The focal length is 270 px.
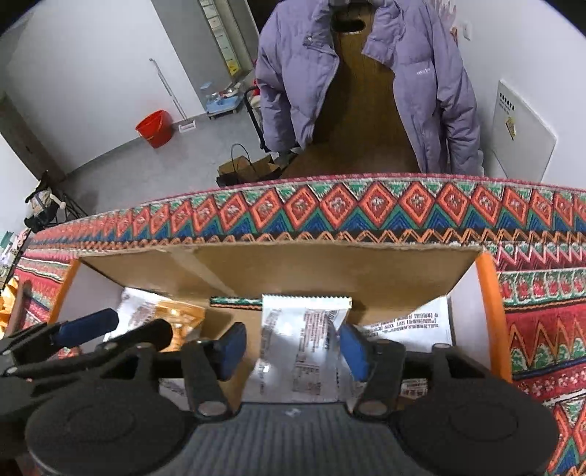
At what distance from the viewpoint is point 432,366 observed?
75 mm

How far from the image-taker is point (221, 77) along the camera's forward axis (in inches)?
92.06

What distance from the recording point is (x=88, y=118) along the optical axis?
2.080m

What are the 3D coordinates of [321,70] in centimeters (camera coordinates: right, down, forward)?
(7.1, -52.2, 59.7)

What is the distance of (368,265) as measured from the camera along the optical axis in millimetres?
144

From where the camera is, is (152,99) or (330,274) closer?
(330,274)

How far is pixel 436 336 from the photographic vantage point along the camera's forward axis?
133 millimetres

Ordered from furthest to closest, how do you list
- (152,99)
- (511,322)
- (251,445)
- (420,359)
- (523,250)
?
1. (152,99)
2. (523,250)
3. (511,322)
4. (420,359)
5. (251,445)

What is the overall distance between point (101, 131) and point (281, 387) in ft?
11.337

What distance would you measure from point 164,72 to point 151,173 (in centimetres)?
95.6

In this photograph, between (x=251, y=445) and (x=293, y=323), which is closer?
(x=251, y=445)

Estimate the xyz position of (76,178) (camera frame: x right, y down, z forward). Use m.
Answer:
(-3.048, -1.204, 2.753)

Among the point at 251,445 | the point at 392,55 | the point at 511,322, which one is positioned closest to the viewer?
the point at 251,445

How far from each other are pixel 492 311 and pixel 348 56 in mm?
757

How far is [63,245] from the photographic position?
0.360 metres

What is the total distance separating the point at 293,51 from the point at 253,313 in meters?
0.737

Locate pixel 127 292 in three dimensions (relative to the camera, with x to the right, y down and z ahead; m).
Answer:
(-0.165, 0.028, 0.232)

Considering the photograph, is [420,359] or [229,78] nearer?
[420,359]

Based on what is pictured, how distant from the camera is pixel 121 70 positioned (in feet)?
5.420

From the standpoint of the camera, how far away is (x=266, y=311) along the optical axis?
7.15 inches

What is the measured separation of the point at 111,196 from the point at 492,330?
2.687 meters

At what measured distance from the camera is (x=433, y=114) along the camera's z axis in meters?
0.598

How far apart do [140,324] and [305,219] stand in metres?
0.174
